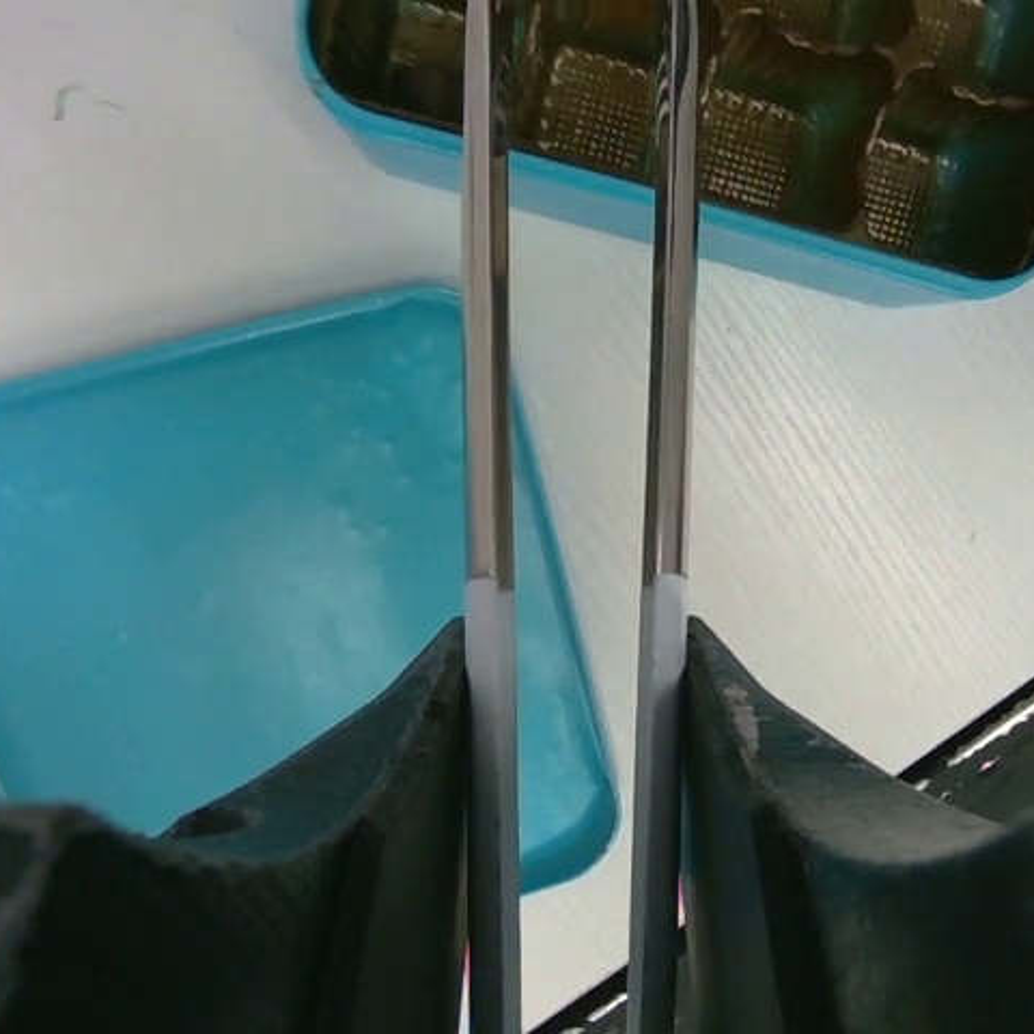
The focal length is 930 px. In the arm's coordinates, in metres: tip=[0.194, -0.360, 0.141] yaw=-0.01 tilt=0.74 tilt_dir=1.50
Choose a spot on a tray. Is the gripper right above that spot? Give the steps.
Tray: pixel (160, 522)
Where the gripper would land: (555, 522)
Offset right in the picture ≈ -0.114 m
Offset up in the picture ≈ 0.002 m
Picture right, in the arm's axes = (cos(yaw), sin(yaw)) = (cos(-0.01), sin(-0.01)) = (1.000, -0.010)
Picture up, in the arm's axes = (-sin(yaw), cos(yaw)) = (0.010, 1.000)
Move = offset right × picture right + offset up × picture up = -0.114 × (1.000, -0.010) + 0.002 × (0.010, 1.000) = (-0.114, 0.003) m
Target = tip + move = (0.194, -0.360) + (-0.114, 0.003) = (0.080, -0.357) m
Distance to move = √((-0.114)² + 0.003²) = 0.114 m
Lined up (within 0.02 m)? 0.114 ≥ 0.02, so no
